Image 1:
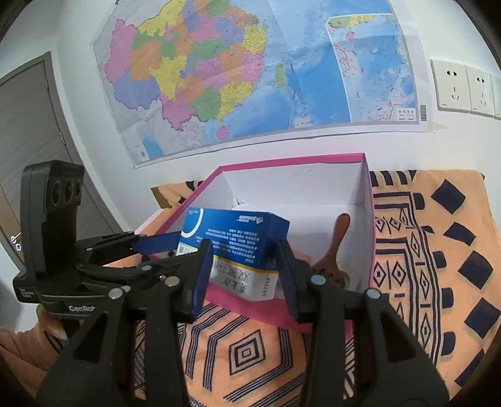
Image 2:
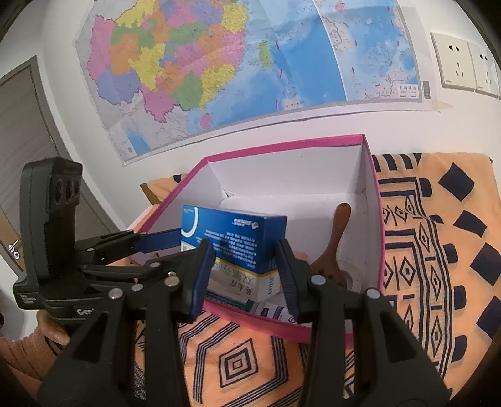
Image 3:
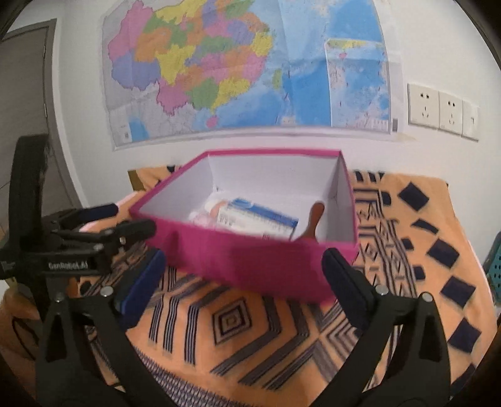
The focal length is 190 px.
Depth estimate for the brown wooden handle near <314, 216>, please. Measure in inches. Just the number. 12.7
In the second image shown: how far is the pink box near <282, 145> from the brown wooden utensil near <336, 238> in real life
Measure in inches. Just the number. 6.2
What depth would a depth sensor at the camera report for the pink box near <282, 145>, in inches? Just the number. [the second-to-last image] 11.2
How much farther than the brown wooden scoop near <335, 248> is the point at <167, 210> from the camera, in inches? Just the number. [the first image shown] 13.4
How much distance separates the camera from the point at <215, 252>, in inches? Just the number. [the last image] 8.1
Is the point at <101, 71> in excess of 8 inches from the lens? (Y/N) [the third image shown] Y
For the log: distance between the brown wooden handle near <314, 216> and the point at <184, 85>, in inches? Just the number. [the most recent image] 17.0
